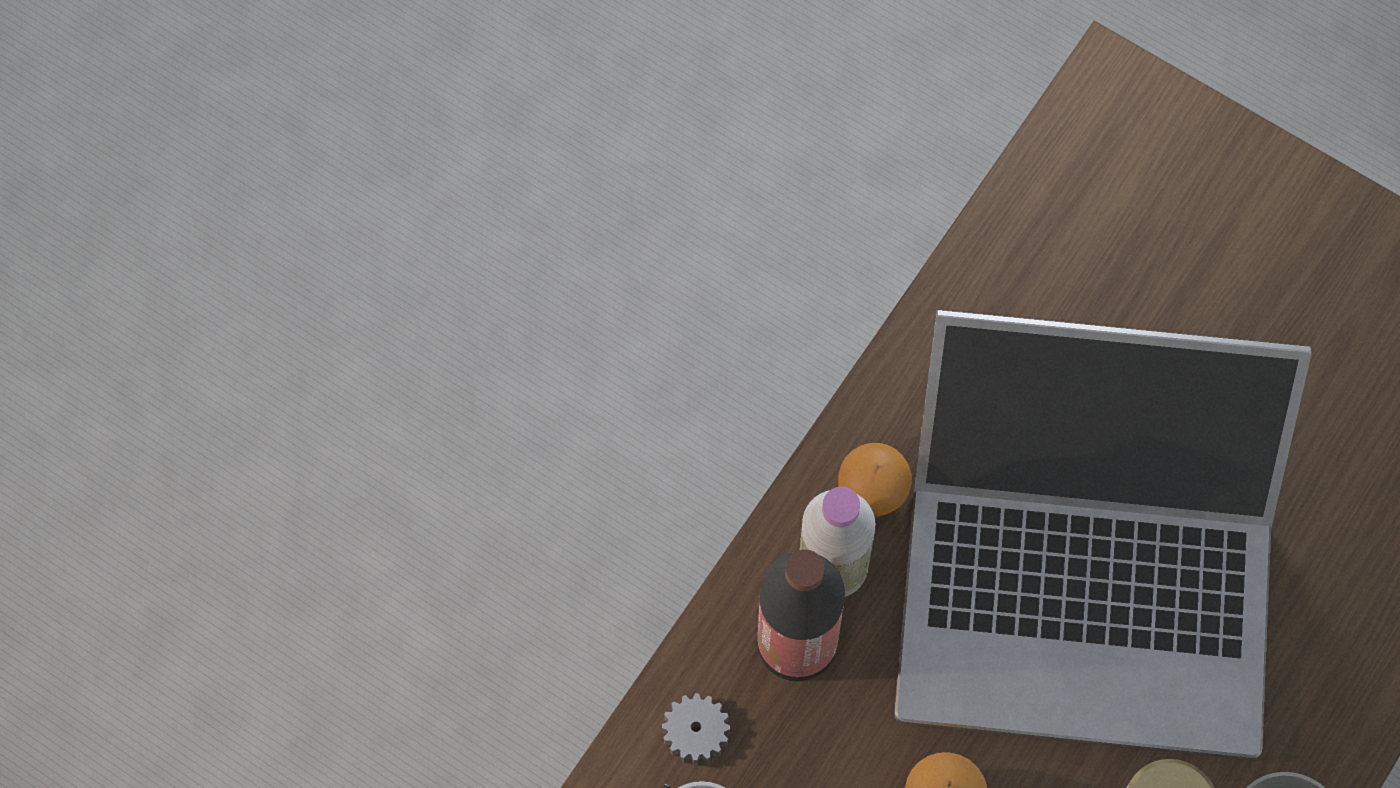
> Could you estimate how far the laptop at (1095,534) is from the camera?
2.47 m
> Estimate how far from the lens the bottle at (840,533) is.
2.34 m
> what is distance between the bottle at (840,533) and the laptop at (1095,534)
0.26 m
> Distance from camera: which is greater, the spot at pixel (1175,129) or the spot at pixel (841,372)?
The spot at pixel (841,372)
